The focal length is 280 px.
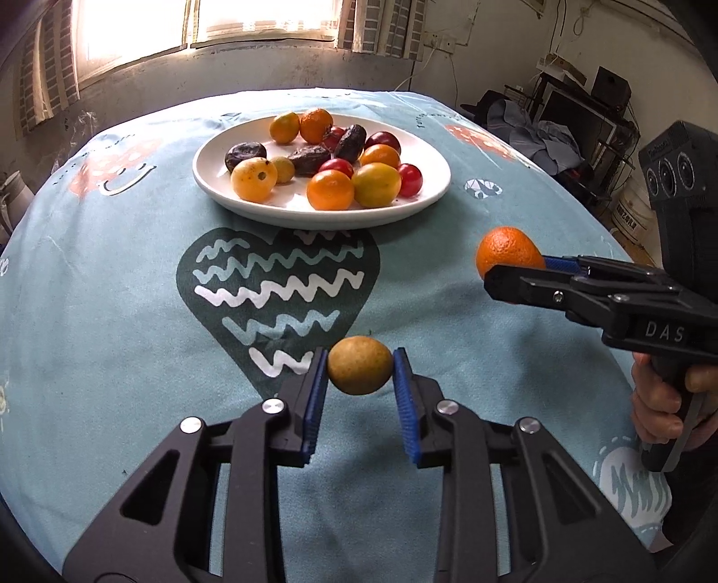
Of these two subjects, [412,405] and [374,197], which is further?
[374,197]

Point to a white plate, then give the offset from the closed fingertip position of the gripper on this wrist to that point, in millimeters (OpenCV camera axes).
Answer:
[431, 197], offset (55, -101, 66)

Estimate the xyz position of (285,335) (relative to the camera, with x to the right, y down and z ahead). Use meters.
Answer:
(-0.041, 0.028, 0.149)

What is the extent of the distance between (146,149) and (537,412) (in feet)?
1.595

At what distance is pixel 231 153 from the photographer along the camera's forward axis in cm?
22.9

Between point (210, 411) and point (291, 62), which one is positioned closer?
point (210, 411)

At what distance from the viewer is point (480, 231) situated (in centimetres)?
23.6

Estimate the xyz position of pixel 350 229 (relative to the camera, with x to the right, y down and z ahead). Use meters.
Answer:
(-0.006, -0.039, 0.192)

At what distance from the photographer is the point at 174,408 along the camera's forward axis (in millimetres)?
108

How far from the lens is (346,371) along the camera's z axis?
0.108 meters

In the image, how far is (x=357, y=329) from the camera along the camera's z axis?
0.522 ft

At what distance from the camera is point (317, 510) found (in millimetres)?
93

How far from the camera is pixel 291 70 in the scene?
79.4cm

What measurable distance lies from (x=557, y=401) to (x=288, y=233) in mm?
232

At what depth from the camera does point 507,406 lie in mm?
137

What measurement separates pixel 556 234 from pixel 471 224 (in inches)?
4.94

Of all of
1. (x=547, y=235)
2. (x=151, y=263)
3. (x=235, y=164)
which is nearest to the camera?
(x=151, y=263)

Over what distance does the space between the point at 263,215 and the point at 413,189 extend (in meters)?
0.135

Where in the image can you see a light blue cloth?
[112, 288]

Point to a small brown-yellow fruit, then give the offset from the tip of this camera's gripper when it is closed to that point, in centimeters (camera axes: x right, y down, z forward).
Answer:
(359,365), offset (0.1, -0.2, -2.2)
